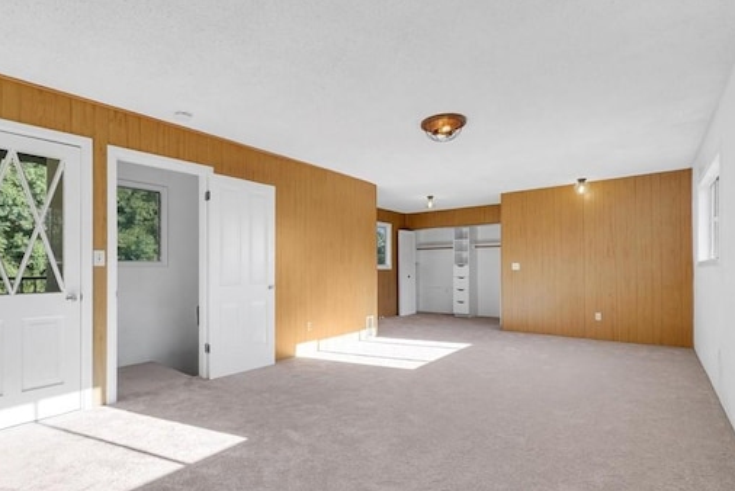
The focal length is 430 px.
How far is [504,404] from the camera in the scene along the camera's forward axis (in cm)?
363

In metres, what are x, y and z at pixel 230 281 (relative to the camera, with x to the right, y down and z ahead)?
(-1.48, 0.38, 4.51)

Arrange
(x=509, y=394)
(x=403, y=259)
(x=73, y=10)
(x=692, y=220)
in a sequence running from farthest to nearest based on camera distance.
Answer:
(x=403, y=259), (x=692, y=220), (x=509, y=394), (x=73, y=10)

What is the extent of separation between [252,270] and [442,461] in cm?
300

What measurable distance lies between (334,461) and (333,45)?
2523 mm

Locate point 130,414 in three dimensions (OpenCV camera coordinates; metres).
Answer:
(-1.87, 1.33, 3.20)

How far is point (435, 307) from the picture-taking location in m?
11.2

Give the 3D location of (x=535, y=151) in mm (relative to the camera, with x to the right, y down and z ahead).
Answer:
(1972, -1107, 5339)

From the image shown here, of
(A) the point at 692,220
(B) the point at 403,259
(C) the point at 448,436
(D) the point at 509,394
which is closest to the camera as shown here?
(C) the point at 448,436

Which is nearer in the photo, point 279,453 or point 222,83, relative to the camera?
point 279,453

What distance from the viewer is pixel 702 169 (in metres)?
5.14

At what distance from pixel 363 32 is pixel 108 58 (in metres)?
1.71

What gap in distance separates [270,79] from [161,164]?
156 centimetres

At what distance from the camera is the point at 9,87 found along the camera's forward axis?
2985 mm

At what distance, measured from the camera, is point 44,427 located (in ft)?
9.50

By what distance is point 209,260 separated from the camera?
14.2ft

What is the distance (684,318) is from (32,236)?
25.6ft

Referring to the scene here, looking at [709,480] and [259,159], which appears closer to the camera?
[709,480]

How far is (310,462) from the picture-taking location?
8.06ft

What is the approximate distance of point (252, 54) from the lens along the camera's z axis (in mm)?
2796

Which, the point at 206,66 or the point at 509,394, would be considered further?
the point at 509,394

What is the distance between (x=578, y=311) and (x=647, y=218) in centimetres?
171

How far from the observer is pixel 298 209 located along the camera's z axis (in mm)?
5588
